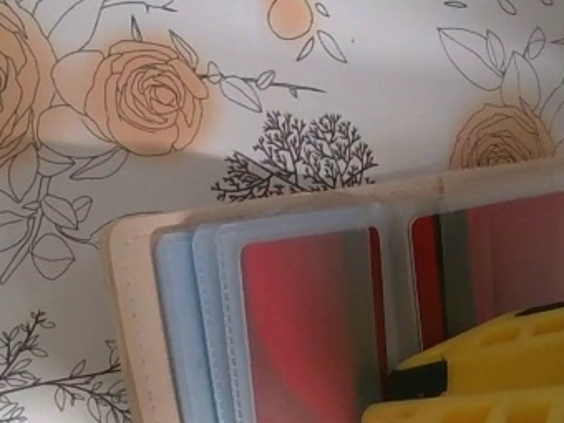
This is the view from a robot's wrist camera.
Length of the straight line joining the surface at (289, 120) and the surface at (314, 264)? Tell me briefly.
roughly 38mm
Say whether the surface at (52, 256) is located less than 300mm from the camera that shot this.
yes
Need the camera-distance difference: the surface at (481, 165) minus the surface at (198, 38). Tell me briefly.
by 36mm
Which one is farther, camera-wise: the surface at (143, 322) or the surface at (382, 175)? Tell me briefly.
the surface at (382, 175)
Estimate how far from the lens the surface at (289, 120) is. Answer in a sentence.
I'd say 165mm.
